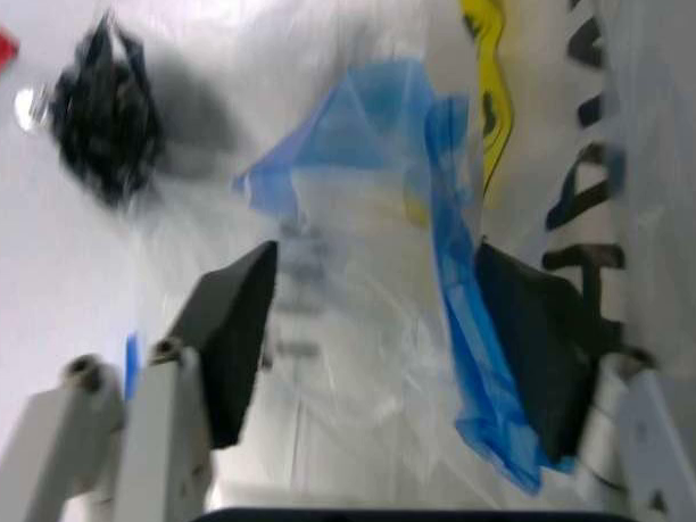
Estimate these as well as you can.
[request] Depth reading at the spot at pixel (51, 372) (centimetres)?
[reply] 22
[request] Tell me how far it is between the spot at pixel (141, 141) and the spot at pixel (60, 63). (in centimetres)
[reply] 8
[request] Q: distance between the spot at pixel (412, 439) and the spot at pixel (117, 114) (centimetres)?
[reply] 24
[request] For this image, is the spot at pixel (141, 141) less than 50 cm away from the camera? Reply YES or NO.
[reply] YES
